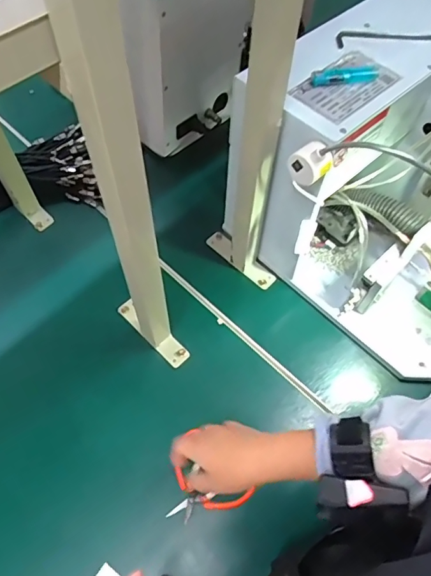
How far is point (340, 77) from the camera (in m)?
0.514
